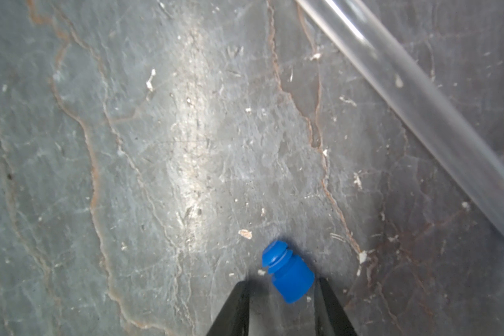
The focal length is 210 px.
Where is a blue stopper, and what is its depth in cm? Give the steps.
Location: (292, 278)
Edge pixels: (272, 281), (300, 258)
Size in the image = √((300 − 272)² + (281 − 258)²) = 36 px
True size ≈ 1.6 cm
Distance from the camera = focal length × true size ÷ size in the image = 210 × 1.6 ÷ 36 = 9.3 cm
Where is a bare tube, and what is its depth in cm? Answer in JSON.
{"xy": [343, 18], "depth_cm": 8.3}
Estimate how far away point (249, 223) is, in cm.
9.6
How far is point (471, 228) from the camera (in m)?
0.092
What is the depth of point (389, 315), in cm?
9.9
